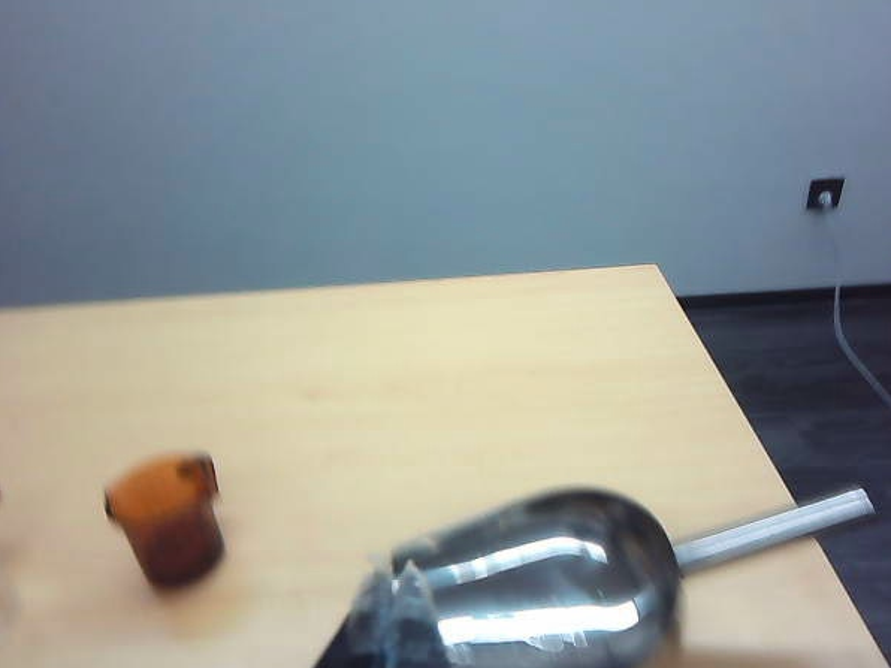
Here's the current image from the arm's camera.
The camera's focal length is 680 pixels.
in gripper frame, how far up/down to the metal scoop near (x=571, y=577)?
Down by 239 mm.
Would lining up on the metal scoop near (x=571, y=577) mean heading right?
yes
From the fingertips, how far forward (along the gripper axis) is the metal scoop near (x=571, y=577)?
Approximately 188 mm.
